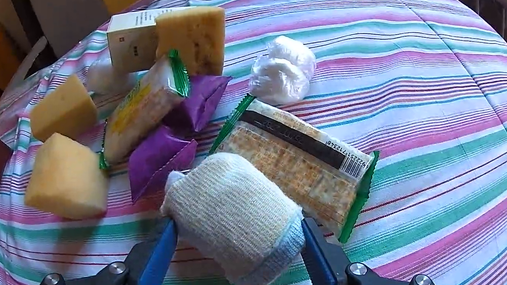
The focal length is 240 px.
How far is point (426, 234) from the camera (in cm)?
11.4
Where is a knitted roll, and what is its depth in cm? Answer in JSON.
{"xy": [235, 215], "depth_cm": 11.0}
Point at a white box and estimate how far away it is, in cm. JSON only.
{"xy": [132, 34], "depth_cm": 18.4}
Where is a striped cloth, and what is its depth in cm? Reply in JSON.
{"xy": [414, 81], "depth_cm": 17.4}
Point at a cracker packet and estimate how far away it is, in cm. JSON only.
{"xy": [322, 173], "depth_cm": 13.2}
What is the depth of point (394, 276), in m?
0.108
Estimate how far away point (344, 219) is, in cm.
12.3
